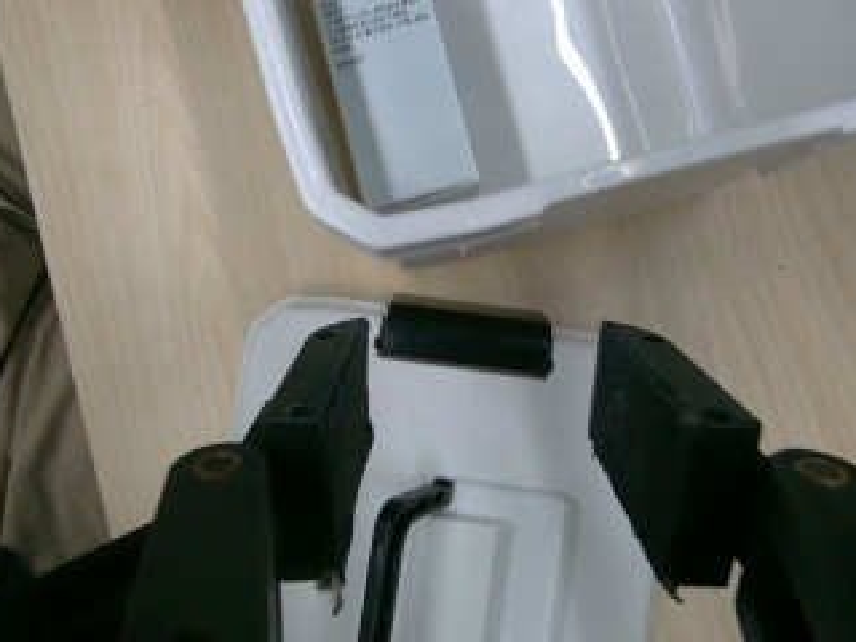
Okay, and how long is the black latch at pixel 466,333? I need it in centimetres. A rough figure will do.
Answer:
Approximately 7 centimetres.
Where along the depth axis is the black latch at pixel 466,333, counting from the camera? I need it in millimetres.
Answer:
Approximately 232 millimetres.
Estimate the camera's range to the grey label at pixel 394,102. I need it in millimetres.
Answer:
Approximately 171 millimetres.
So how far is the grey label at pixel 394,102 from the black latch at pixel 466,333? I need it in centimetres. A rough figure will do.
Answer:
Approximately 10 centimetres.
